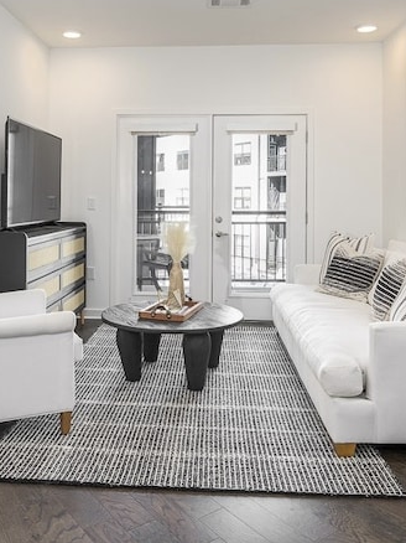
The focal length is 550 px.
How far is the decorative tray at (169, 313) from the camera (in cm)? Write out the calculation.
Edge pixels: (137, 313), (202, 307)
Real size ~ 38.6 cm
Size in the image = sqrt((202 - 137)**2 + (313 - 307)**2) = 65 px
Distance = focal length * real size / size in the image = 550 * 38.6 / 65 = 326.6 cm
